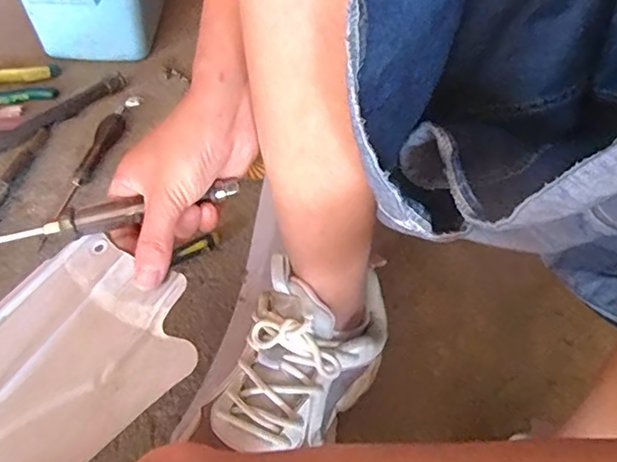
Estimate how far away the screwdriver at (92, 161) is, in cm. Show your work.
Opposite edges: (136, 95), (56, 215)
True size across the line of sight: about 16.9 cm
Apparent size = sqrt((136 - 56)^2 + (215 - 95)^2) = 144 px
Focal length: about 540 px
Depth = focal length * true size / apparent size = 540 * 16.9 / 144 = 63.4 cm
